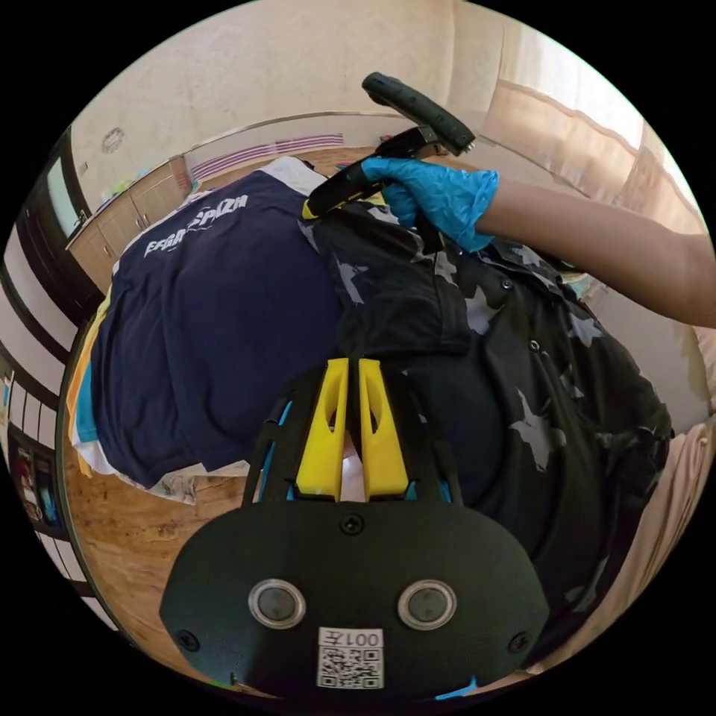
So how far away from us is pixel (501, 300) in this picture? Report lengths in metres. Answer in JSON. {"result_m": 0.232}
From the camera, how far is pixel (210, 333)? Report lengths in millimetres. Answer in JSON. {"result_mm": 195}
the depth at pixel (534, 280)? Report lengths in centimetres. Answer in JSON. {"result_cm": 24.1}
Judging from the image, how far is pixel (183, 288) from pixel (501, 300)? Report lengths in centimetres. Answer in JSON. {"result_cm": 40.8}
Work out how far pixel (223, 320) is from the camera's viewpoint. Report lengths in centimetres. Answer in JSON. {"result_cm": 20.1}
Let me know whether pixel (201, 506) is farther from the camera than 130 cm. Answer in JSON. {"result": false}
